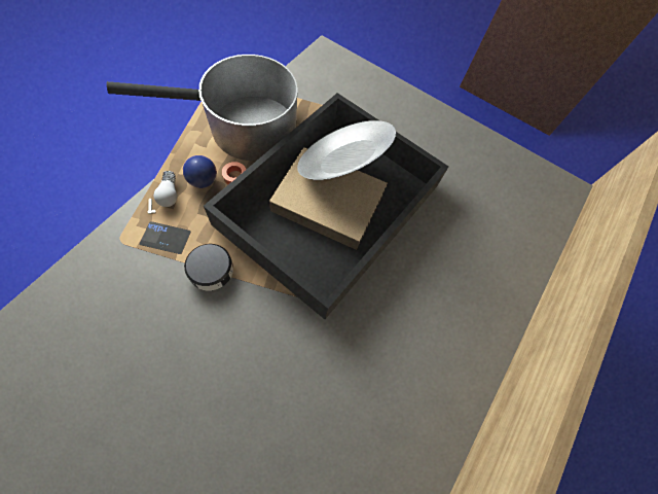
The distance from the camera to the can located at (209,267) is 697mm.
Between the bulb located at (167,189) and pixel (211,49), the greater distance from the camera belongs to pixel (211,49).
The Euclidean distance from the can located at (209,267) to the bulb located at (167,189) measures 188mm.
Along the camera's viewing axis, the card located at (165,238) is 751mm out.
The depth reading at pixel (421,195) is 756mm.
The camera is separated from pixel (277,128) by 781mm.
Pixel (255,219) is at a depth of 782mm.
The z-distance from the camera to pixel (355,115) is 852mm.
